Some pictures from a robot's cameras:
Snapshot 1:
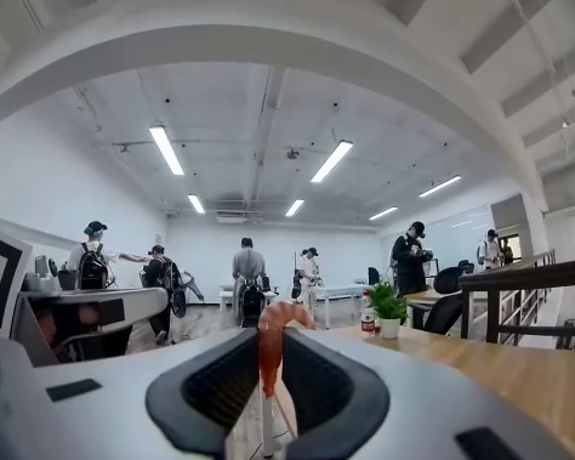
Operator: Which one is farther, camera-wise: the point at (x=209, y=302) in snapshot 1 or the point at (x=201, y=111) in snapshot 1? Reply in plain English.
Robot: Between the point at (x=209, y=302) in snapshot 1 and the point at (x=201, y=111) in snapshot 1, the one lying at greater depth is the point at (x=209, y=302) in snapshot 1.
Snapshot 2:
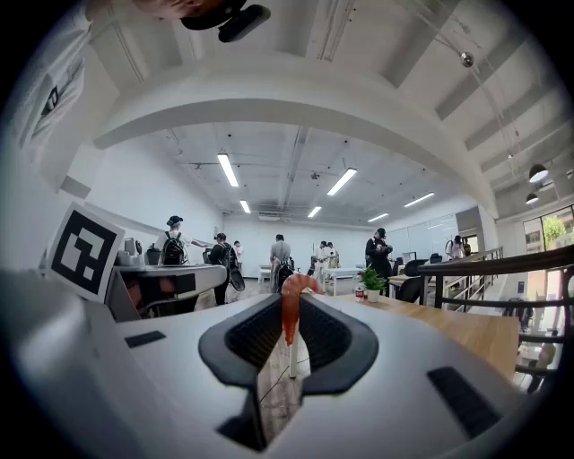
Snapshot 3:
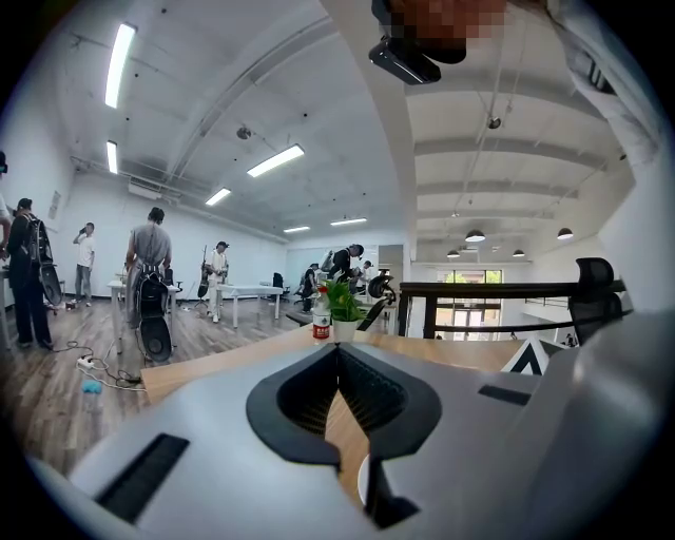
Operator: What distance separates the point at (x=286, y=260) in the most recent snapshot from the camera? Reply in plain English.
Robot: From the lens, the point at (x=286, y=260) in the most recent snapshot is about 6.62 meters away.
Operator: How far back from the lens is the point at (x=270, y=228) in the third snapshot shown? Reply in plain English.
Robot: From the look of it, the point at (x=270, y=228) in the third snapshot shown is 6.05 meters from the camera.
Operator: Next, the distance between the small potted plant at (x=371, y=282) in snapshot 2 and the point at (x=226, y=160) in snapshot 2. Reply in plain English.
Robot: From the small potted plant at (x=371, y=282) in snapshot 2 to the point at (x=226, y=160) in snapshot 2 it is 2.86 meters.
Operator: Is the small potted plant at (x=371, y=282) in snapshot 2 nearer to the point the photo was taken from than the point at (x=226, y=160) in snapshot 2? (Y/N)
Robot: Y
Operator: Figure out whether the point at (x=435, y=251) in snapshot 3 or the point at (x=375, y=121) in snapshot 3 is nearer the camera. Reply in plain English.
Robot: Looking at the point at (x=375, y=121) in snapshot 3 and the point at (x=435, y=251) in snapshot 3, what sits nearer the lens is the point at (x=375, y=121) in snapshot 3.
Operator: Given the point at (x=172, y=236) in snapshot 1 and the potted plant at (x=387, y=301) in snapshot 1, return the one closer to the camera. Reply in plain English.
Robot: In the comparison between the point at (x=172, y=236) in snapshot 1 and the potted plant at (x=387, y=301) in snapshot 1, the closer to the camera is the potted plant at (x=387, y=301) in snapshot 1.
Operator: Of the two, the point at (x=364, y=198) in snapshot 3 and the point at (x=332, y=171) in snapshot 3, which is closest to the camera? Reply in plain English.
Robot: From the camera's viewpoint, the closer of the point at (x=364, y=198) in snapshot 3 and the point at (x=332, y=171) in snapshot 3 is the point at (x=332, y=171) in snapshot 3.
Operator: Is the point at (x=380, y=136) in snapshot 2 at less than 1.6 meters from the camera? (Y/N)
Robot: Y
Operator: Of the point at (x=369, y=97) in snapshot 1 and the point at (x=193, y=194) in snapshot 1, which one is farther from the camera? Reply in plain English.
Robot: Of the pair the point at (x=193, y=194) in snapshot 1 and the point at (x=369, y=97) in snapshot 1, the one farther out is the point at (x=193, y=194) in snapshot 1.
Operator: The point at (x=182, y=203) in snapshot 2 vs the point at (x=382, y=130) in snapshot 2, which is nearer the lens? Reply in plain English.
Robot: Depth-wise, of the point at (x=182, y=203) in snapshot 2 and the point at (x=382, y=130) in snapshot 2, the nearer is the point at (x=382, y=130) in snapshot 2.
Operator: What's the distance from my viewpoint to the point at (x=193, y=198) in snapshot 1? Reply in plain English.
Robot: The camera is separated from the point at (x=193, y=198) in snapshot 1 by 3.90 meters.
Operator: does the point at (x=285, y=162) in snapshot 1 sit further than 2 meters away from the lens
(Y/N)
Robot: Y
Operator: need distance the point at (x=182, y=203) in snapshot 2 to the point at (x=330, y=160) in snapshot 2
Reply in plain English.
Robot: The distance separating the point at (x=182, y=203) in snapshot 2 and the point at (x=330, y=160) in snapshot 2 is roughly 4.27 meters.
